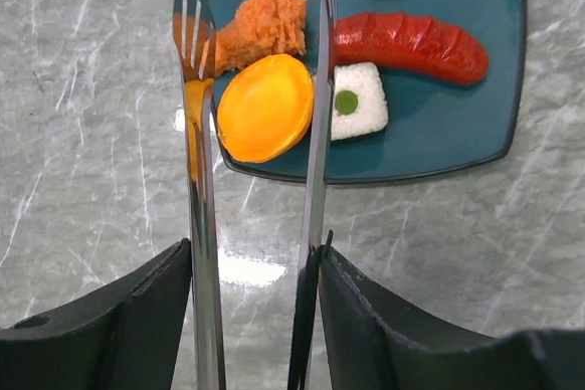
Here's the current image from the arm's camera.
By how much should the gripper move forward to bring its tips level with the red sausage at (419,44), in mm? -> The fingertips would draw even with the red sausage at (419,44) after a forward move of 122 millimeters.
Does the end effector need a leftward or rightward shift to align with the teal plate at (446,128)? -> Aligning the TCP with the teal plate at (446,128) requires a shift to the right.
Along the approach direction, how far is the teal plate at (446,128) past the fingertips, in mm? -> For the fingertips to be even with the teal plate at (446,128), the arm must advance 101 millimeters.
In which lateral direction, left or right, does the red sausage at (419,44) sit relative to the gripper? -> Horizontally, the red sausage at (419,44) is offset from the gripper to the right.
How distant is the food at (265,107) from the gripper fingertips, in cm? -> Right now, the food at (265,107) is 10.5 centimeters from the gripper tips.
